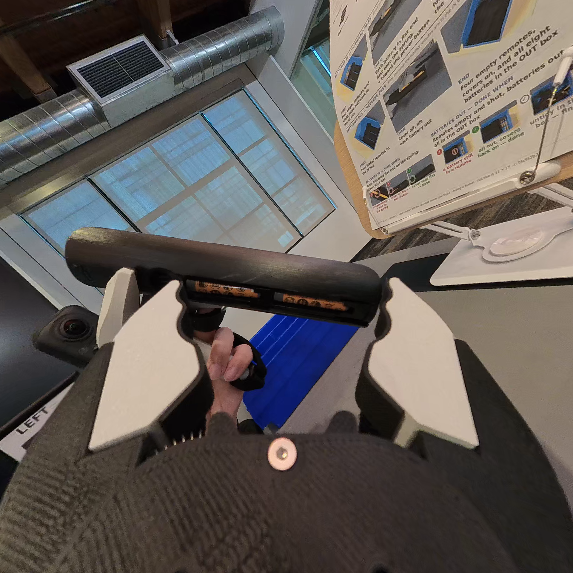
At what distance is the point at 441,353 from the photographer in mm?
78

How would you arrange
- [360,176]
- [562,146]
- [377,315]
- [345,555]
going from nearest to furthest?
1. [345,555]
2. [562,146]
3. [360,176]
4. [377,315]

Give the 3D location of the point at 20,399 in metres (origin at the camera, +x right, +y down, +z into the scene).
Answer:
(-1.247, 0.529, 1.128)

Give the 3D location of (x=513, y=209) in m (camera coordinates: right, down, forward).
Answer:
(1.647, -0.557, 1.742)

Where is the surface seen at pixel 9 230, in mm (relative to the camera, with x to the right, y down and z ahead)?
(-2642, -538, 2297)

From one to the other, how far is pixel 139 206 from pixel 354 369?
10.269 feet

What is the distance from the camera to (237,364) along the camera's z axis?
204 mm

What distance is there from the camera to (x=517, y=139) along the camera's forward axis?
9.36 inches

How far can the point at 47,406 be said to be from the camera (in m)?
0.705

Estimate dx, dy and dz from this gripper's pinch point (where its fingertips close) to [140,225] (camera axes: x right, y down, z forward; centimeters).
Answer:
(-166.4, -69.1, 259.0)

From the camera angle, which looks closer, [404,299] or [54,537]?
[54,537]

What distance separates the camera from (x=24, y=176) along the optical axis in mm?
2346

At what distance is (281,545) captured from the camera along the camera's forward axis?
0.039 metres

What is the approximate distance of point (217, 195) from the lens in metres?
3.047

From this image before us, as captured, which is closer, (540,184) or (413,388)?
(413,388)

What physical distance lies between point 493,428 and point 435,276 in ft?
1.511

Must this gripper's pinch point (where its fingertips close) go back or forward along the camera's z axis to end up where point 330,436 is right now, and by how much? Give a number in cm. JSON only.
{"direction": "back", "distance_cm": 9.2}

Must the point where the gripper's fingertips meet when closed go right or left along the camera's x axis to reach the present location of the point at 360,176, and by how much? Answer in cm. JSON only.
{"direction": "right", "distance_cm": 13.6}

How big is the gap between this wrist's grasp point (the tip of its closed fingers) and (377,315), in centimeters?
38.9

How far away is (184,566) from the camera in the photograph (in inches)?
1.47

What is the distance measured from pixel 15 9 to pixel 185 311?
10.675 feet

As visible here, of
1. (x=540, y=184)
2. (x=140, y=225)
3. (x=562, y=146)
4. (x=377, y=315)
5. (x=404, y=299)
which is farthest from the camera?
(x=140, y=225)

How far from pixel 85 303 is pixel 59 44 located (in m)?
2.311

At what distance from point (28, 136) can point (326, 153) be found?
2.963m

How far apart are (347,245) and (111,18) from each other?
3.373 metres

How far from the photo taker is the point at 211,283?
0.134m

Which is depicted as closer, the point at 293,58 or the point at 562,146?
the point at 562,146
